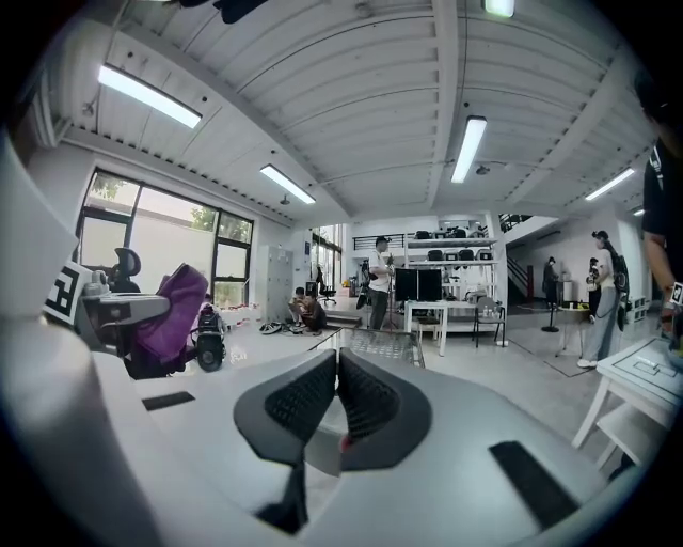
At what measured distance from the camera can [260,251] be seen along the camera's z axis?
3.50m

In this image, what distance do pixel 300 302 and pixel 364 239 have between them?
10.798 feet

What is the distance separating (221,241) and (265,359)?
8.823ft

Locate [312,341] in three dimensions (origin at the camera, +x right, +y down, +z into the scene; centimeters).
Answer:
(-53.5, 121.0, 267.1)

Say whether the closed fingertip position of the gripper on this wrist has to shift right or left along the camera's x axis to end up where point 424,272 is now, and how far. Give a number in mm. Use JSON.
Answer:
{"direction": "right", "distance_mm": 1238}

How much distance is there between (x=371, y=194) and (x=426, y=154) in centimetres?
145.1

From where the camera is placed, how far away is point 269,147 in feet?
5.98

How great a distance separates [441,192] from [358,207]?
1953mm

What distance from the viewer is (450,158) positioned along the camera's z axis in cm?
186.5

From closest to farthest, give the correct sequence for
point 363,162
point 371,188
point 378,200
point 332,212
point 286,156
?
point 286,156 → point 363,162 → point 371,188 → point 378,200 → point 332,212

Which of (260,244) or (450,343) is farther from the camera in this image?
(260,244)

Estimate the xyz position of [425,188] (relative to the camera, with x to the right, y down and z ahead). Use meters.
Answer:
(1.639, -1.662, 2.795)

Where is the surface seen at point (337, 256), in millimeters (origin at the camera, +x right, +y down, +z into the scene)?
(-178, -550, 5765)

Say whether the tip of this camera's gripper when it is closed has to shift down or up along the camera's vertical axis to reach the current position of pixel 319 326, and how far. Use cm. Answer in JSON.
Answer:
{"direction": "down", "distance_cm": 100.1}

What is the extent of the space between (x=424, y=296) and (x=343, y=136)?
8.182 feet

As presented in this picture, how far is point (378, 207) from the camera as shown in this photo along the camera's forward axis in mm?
3783

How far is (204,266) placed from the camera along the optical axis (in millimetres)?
2749

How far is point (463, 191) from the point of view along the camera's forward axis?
2639mm

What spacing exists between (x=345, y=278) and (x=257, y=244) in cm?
312.6

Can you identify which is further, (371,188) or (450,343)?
(371,188)

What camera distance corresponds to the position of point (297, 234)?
15.997ft

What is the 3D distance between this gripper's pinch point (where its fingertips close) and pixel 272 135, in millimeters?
2310

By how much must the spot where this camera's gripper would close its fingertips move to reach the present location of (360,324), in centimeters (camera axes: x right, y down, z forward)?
(41.8, 117.3, 357.9)

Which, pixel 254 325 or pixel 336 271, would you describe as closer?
pixel 254 325

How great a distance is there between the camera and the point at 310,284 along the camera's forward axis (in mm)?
4899

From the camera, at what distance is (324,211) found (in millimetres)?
4076

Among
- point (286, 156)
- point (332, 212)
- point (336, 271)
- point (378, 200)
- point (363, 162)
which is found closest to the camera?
point (286, 156)
